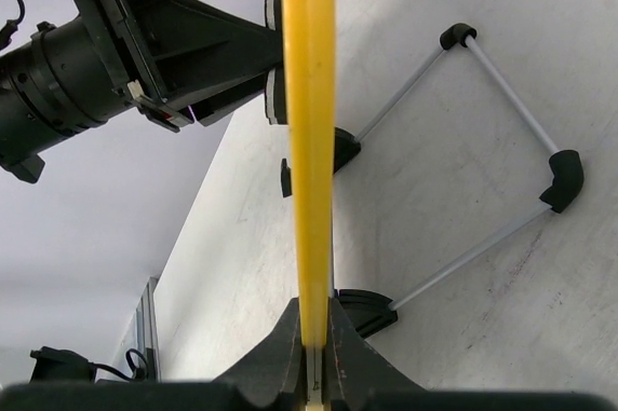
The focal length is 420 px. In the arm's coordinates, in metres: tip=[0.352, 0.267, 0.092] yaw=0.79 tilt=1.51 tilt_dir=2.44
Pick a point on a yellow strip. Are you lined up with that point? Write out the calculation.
Yellow strip: at (309, 14)
Where the gripper would land if it went straight down: (461, 358)
Error right in the picture ~ 0.085 m (measured in the arm's xy plane; from this camera angle, the point appears left of the landing spot)
Error up in the picture ~ -0.010 m (measured in the arm's xy plane; from this camera angle, the point appears above the landing spot)
Picture right, in the arm's axes = (cos(yaw), sin(yaw)) = (cos(0.79), sin(0.79)) = (0.704, 0.710)
Picture up, in the arm's axes = (-sin(yaw), cos(yaw)) = (-0.710, 0.704)
Move = error right * picture right + error up * picture up = 0.085 * (0.704, 0.710) + (-0.010) * (-0.710, 0.704) = (0.067, 0.053) m
New position = tip + move = (0.352, 0.267) + (0.067, 0.053) = (0.419, 0.320) m
Distance to move = sqrt(0.067**2 + 0.053**2) = 0.085 m
Lined up (within 0.02 m)? 0.085 >= 0.02, so no
